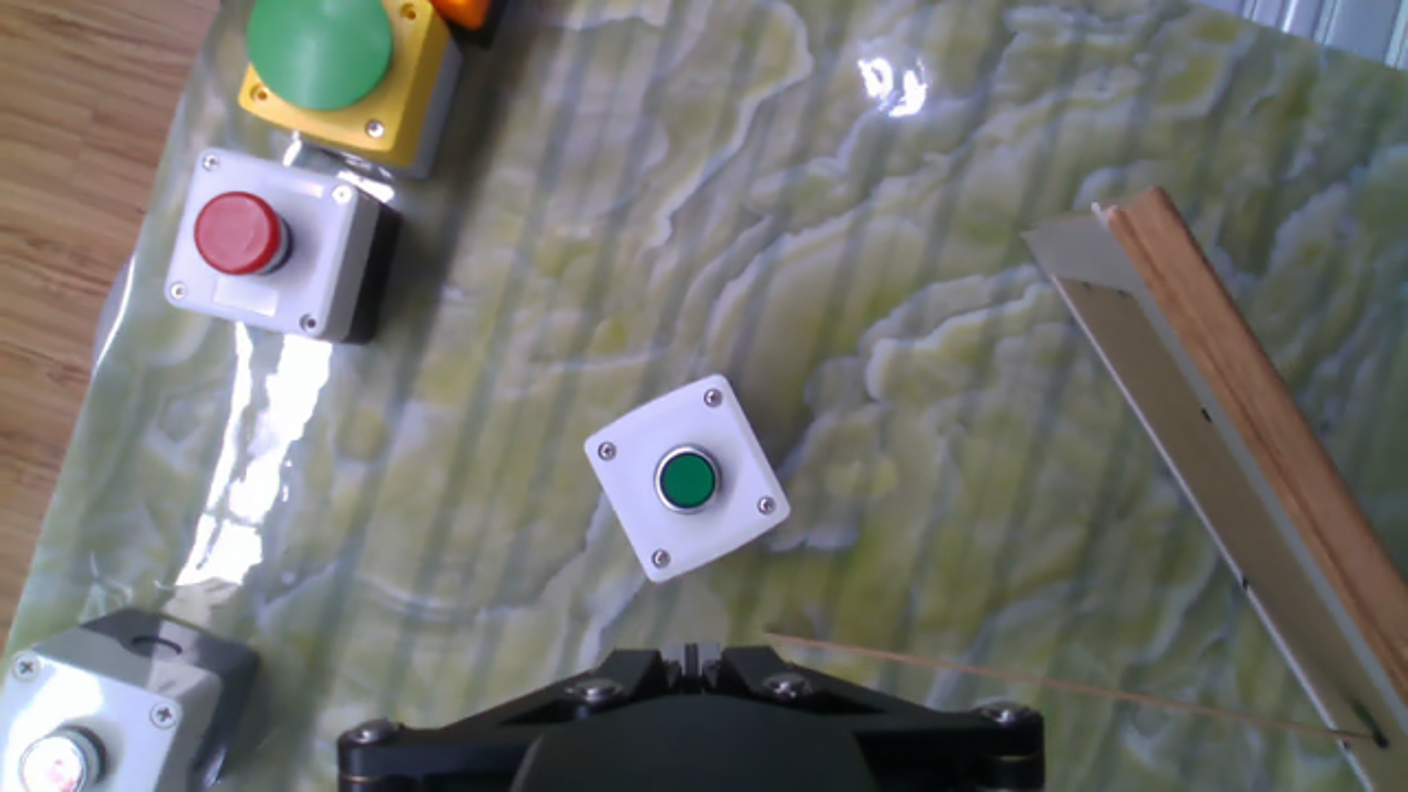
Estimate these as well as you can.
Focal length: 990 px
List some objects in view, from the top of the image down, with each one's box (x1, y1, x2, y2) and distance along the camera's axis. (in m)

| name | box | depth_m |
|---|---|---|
| white red button box | [165, 150, 398, 343] | 0.413 |
| wooden metal strip | [1025, 189, 1408, 790] | 0.266 |

